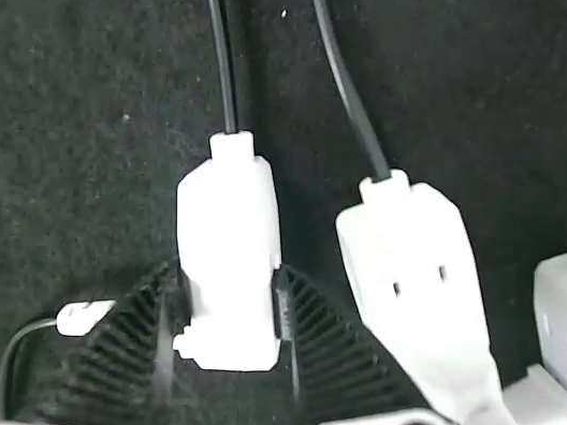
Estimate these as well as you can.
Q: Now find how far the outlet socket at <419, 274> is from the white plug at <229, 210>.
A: 4.8 centimeters
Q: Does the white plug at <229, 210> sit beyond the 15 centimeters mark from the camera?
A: no
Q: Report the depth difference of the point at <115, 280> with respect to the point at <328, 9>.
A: 2.5 centimeters
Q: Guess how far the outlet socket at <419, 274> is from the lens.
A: 11.7 centimeters
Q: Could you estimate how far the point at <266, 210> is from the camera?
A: 11.9 centimeters
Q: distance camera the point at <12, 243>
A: 13.8 centimeters
